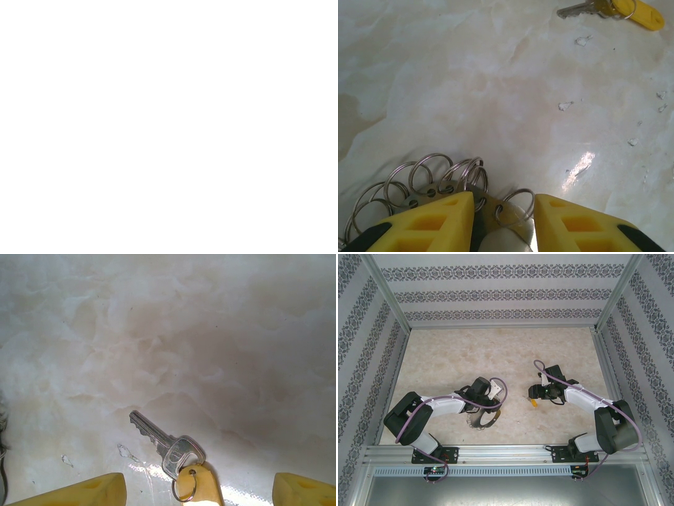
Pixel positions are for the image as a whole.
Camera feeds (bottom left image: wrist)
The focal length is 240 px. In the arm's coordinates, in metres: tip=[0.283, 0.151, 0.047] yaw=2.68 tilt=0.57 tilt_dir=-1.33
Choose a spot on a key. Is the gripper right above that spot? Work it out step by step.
Key: at (183, 455)
Spot straight below the gripper: (226, 457)
Error right in the image ≈ -0.024 m
Error up in the image ≈ -0.001 m
Image right, in the arm's axes = (cos(yaw), sin(yaw)) = (cos(2.68), sin(2.68)) = (-0.895, 0.445)
Image up, in the arm's axes = (-sin(yaw), cos(yaw)) = (-0.445, -0.895)
Move = error right * image right + error up * image up = -0.024 * (-0.895, 0.445) + (-0.001) * (-0.445, -0.895) = (0.022, -0.010) m
New position = tip + move = (0.283, 0.151) + (0.022, -0.010) = (0.305, 0.141) m
Length of the move = sqrt(0.022^2 + (-0.010)^2) = 0.024 m
Lined up (within 0.02 m)? 0.024 >= 0.02, so no
